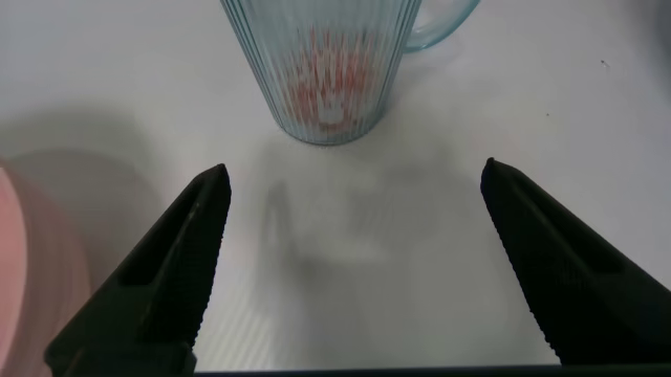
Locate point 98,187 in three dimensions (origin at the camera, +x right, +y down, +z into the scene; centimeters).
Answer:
(-13.3, 0.0, 19.3)

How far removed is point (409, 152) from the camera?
0.647 ft

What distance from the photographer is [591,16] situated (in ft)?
0.757

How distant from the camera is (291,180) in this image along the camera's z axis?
0.633 feet

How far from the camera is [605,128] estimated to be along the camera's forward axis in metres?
0.200

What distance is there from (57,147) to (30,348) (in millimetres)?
149

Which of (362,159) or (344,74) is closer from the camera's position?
(344,74)

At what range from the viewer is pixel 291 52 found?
0.398 feet

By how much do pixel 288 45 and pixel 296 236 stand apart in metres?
0.099

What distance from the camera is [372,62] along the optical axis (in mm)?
134

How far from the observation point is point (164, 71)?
223 mm

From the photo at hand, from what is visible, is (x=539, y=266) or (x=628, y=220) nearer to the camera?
(x=539, y=266)

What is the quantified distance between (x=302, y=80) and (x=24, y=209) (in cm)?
10.5

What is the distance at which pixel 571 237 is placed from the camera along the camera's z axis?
84 millimetres

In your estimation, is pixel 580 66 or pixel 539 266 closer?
pixel 539 266

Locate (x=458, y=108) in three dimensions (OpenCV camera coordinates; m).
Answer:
(0.080, -0.048, 0.207)

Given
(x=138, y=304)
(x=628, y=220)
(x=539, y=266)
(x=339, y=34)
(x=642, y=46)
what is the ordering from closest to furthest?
(x=138, y=304)
(x=539, y=266)
(x=339, y=34)
(x=628, y=220)
(x=642, y=46)

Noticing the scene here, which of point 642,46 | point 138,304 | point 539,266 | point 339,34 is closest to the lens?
point 138,304

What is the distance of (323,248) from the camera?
0.179 meters

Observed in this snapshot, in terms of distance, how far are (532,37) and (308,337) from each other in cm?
23.6

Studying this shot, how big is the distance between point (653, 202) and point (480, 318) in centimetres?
11.9

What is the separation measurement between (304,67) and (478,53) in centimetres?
14.9

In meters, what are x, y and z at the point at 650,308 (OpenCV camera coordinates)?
(0.063, 0.024, 0.066)
